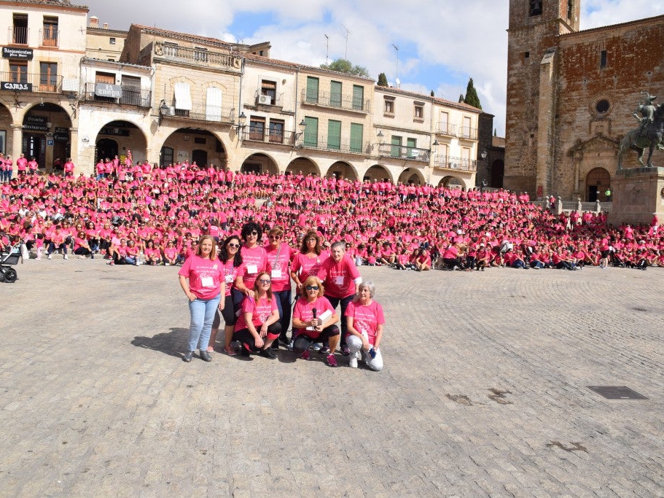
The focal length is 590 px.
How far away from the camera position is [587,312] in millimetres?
12201

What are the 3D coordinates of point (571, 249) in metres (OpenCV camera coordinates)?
(10.10, 0.03, 24.99)

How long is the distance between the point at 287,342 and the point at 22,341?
3.49m

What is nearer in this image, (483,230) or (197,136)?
(483,230)

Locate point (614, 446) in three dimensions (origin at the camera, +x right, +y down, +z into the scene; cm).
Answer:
(248, 174, 521)

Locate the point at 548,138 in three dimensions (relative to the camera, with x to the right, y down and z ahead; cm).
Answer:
(1727, -885, 4718)

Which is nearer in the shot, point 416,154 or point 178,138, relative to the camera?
point 178,138

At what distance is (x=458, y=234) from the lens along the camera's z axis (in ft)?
82.2

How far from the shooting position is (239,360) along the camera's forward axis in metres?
7.52

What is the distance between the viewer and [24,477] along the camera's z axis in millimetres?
4080

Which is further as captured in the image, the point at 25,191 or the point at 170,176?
the point at 170,176

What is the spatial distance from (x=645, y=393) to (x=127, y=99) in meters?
34.6

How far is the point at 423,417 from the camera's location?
224 inches

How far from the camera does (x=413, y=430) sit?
5.34 meters

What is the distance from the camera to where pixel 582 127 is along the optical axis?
46.7 meters

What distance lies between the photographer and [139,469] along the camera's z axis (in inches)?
169

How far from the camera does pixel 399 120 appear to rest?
158 feet

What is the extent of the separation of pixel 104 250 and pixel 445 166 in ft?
117

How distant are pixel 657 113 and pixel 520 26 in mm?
21968

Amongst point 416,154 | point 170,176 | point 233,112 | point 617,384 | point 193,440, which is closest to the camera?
point 193,440

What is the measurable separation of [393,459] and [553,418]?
2.02 meters

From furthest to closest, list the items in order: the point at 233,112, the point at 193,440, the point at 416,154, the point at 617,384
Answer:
the point at 416,154, the point at 233,112, the point at 617,384, the point at 193,440

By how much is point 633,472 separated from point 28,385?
5.60 meters
